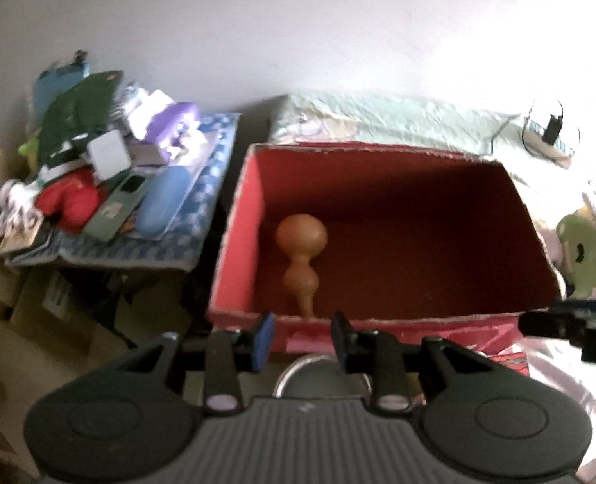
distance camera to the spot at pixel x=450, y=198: 32.5 cm
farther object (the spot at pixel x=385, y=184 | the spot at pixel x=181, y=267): The spot at pixel x=181, y=267
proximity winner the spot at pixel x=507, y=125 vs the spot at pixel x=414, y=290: The spot at pixel x=414, y=290
